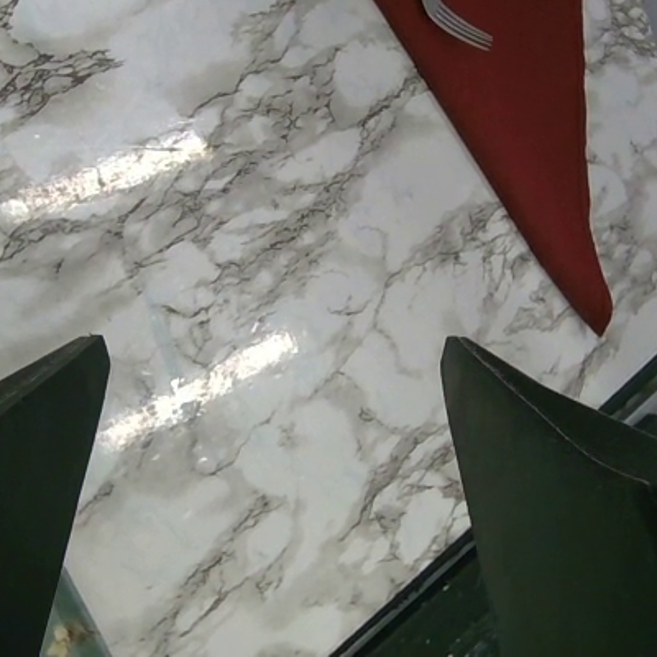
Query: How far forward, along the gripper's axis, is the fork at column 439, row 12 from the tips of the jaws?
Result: 37 centimetres
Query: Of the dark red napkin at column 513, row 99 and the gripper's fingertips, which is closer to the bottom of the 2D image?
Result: the gripper's fingertips
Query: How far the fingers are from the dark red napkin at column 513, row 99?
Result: 44 centimetres
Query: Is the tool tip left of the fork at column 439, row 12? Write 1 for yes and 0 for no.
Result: 1
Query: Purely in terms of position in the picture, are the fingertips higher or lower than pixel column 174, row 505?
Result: higher
